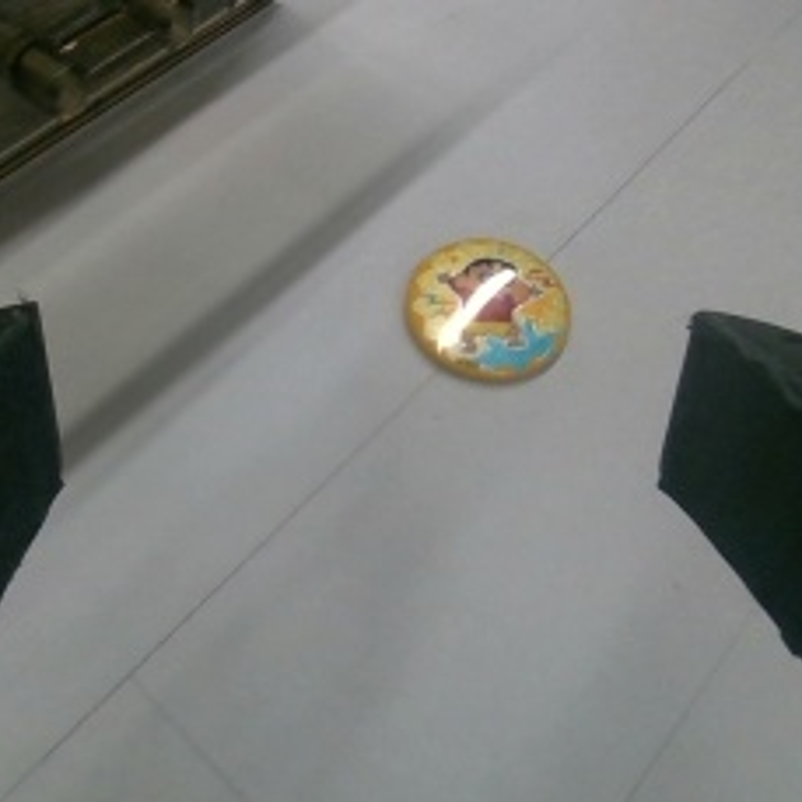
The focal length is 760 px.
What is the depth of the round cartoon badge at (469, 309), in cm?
20.3
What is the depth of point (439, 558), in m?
0.18
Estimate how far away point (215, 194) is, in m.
0.23
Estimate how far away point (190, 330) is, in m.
0.20
